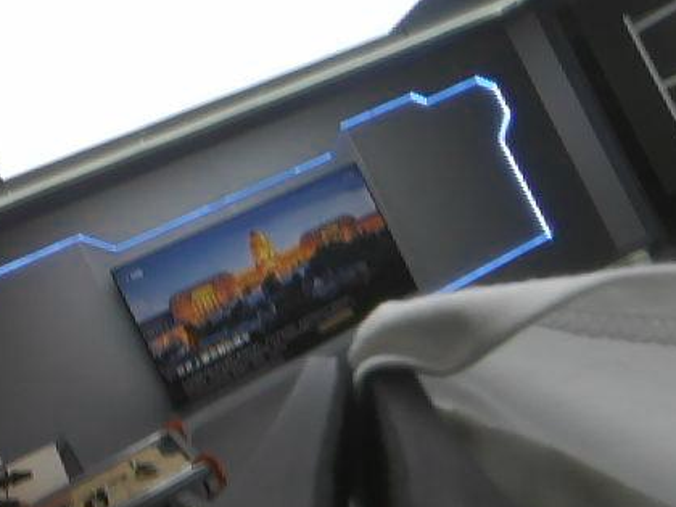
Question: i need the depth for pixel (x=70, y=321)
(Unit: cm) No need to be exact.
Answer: 461

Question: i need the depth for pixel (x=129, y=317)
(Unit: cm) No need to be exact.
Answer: 466

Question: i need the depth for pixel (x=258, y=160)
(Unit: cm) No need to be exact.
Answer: 482

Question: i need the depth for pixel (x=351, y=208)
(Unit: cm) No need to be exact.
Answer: 486

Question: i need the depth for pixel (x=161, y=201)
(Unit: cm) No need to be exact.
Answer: 474

